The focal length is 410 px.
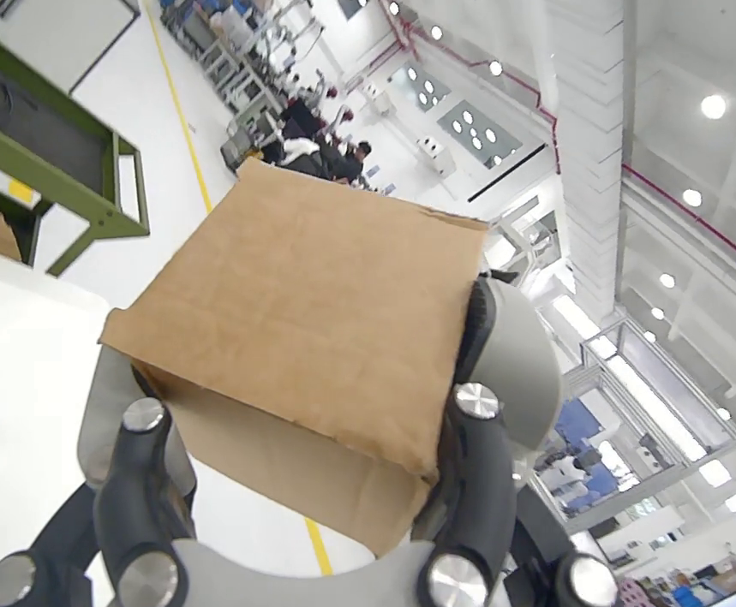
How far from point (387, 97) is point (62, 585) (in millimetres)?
7028

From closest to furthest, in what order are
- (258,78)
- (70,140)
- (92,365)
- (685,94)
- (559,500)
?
(92,365), (70,140), (559,500), (685,94), (258,78)

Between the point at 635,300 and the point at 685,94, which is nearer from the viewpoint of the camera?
the point at 685,94

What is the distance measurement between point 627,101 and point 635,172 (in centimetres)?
94.3

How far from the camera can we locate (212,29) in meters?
5.031

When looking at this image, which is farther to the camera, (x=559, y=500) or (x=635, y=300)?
(x=635, y=300)

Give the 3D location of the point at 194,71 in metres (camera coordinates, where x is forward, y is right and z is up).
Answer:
(5.357, -2.434, 3.238)

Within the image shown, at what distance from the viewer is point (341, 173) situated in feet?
15.064

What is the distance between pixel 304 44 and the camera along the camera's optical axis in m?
5.794

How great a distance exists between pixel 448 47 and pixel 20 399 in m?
7.033

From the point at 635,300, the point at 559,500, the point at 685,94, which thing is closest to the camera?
the point at 559,500

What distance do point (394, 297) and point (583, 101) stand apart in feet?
16.664

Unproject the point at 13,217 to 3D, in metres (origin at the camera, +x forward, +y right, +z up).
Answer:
(0.889, -0.876, 0.214)

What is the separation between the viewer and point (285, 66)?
5525 millimetres

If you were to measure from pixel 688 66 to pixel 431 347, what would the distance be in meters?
4.704

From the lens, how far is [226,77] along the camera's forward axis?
209.07 inches

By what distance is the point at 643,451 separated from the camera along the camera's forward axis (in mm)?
3663

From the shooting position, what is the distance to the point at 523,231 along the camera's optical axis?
273.82 inches

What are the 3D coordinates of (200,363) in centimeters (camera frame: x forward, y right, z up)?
(8.8, -3.8, -1.3)

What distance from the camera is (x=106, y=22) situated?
56.98 inches

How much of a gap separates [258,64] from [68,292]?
570.6 cm

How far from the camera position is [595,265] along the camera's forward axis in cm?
621.7

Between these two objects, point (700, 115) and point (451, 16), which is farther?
point (451, 16)
